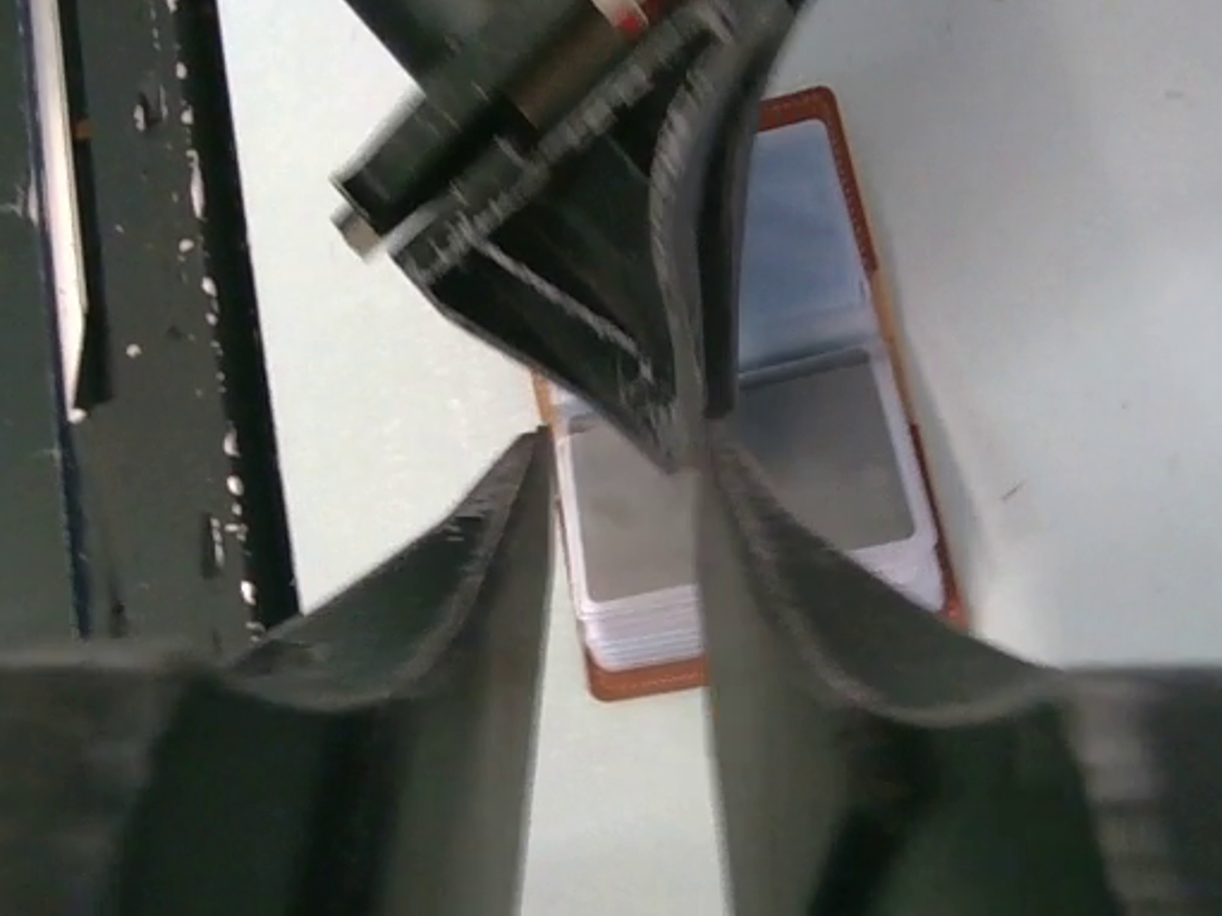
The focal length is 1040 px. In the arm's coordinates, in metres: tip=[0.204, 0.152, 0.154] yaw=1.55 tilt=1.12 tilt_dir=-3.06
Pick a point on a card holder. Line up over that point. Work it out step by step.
Card holder: at (823, 402)
Spot straight below the gripper: (731, 510)
Offset right in the image ≈ 0.026 m
Offset up in the image ≈ 0.027 m
Image right, in the arm's axes = (cos(yaw), sin(yaw)) = (cos(1.55), sin(1.55)) = (0.021, 1.000)
Image up, in the arm's axes = (-sin(yaw), cos(yaw)) = (-1.000, 0.021)
Move = offset right × image right + offset up × image up = 0.026 × (0.021, 1.000) + 0.027 × (-1.000, 0.021) = (-0.026, 0.027) m
Goal = tip + move = (0.204, 0.152) + (-0.026, 0.027) = (0.178, 0.179) m
Distance to move = √((-0.026)² + 0.027²) = 0.037 m
Lined up before moving (within 0.02 m)? 0.037 ≥ 0.02, so no
